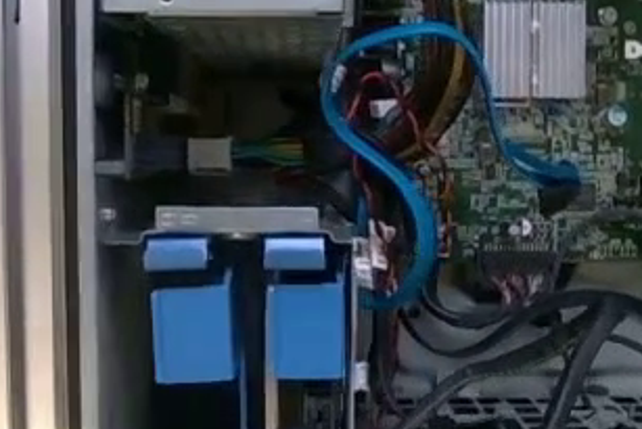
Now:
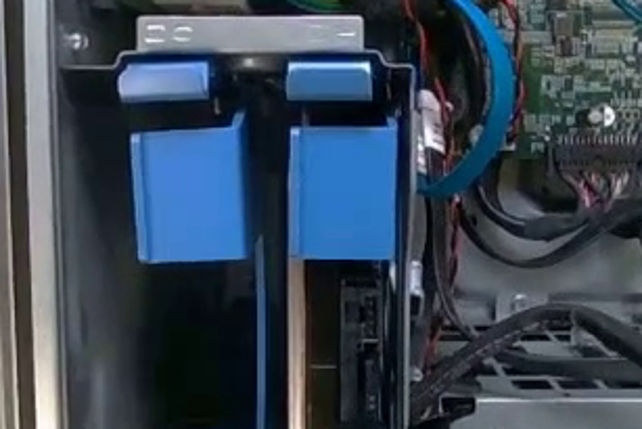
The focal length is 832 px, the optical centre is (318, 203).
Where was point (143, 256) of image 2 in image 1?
[159, 379]
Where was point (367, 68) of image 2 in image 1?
[321, 245]
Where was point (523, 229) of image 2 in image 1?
[458, 320]
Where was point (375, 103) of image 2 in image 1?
[328, 269]
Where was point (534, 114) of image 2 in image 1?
[464, 225]
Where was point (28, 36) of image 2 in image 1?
[80, 227]
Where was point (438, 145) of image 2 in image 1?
[382, 264]
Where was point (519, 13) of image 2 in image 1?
[448, 153]
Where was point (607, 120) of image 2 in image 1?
[525, 230]
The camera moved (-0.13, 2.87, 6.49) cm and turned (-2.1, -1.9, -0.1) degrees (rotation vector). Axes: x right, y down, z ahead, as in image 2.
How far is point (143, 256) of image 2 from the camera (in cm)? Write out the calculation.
Same point in image 1: (159, 379)
Lens distortion: small
With the camera's turn undone = (159, 379) rotated by (2.1, 1.9, 0.1) degrees = (188, 346)
Parallax in y = 346 − 256 = 90 px
Pixels from centre = 346 − 203 = 143 px
Depth = (focal length × move down − pixels from centre × move ahead) ÷ parallax = (832 × 2.87 − 143 × 6.49) ÷ 90 = (2387.84 − 928.07) ÷ 90 = 1459.77 ÷ 90 = 16.2 cm
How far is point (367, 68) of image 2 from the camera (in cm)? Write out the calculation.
Same point in image 1: (321, 245)
Lens distortion: small
With the camera's turn undone = (321, 245) rotated by (2.1, 1.9, 0.1) degrees = (349, 215)
Parallax in y = 215 − 68 = 147 px
Pixels from centre = 215 − 203 = 12 px
Depth = (focal length × move down − pixels from centre × move ahead) ÷ parallax = (832 × 2.87 − 12 × 6.49) ÷ 147 = (2387.84 − 77.88) ÷ 147 = 2309.96 ÷ 147 = 15.7 cm
